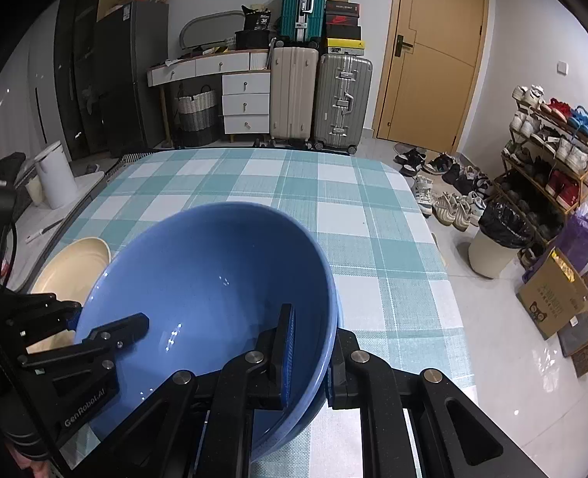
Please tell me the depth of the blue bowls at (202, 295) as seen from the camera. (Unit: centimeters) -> Depth: 18.5 centimeters.
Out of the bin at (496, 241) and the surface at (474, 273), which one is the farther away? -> The surface at (474, 273), I'd say.
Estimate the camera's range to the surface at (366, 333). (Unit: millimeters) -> Close to 224 millimeters.
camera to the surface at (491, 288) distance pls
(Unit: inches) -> About 31.4 inches.
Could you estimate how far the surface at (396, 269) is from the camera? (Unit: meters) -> 0.288 meters, roughly.
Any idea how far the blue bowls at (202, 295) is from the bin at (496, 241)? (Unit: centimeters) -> Best guess: 104.1 centimeters.
